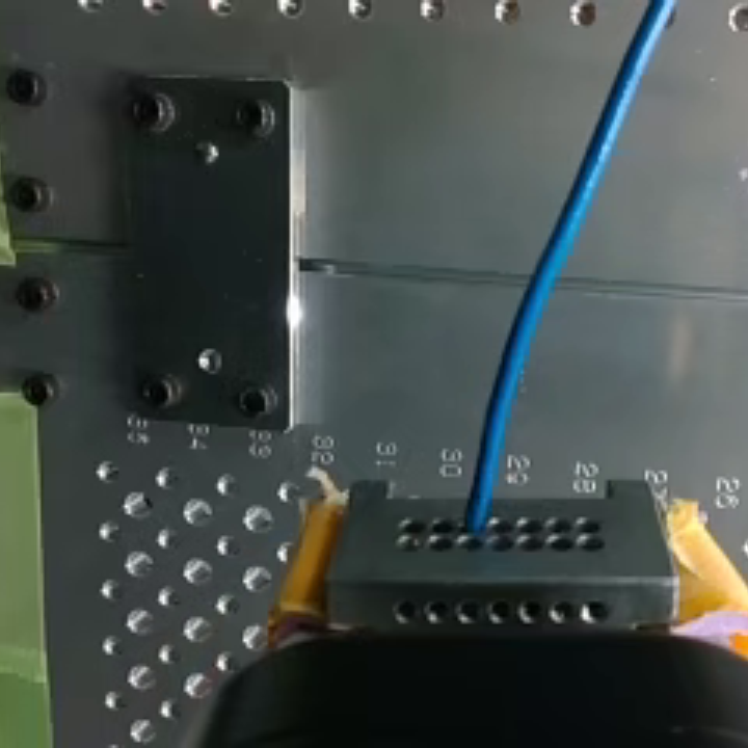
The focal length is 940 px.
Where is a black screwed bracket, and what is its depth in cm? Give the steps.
Location: (207, 254)
Edge pixels: (208, 79), (208, 419)
Apparent size = 419 − 79 = 340 px
Physical size ≈ 9.7 cm
Depth = focal length × physical size ÷ apparent size = 940 × 9.7 ÷ 340 = 26.8 cm
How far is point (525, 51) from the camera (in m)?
0.249
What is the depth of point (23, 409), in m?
0.298
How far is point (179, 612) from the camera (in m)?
0.305
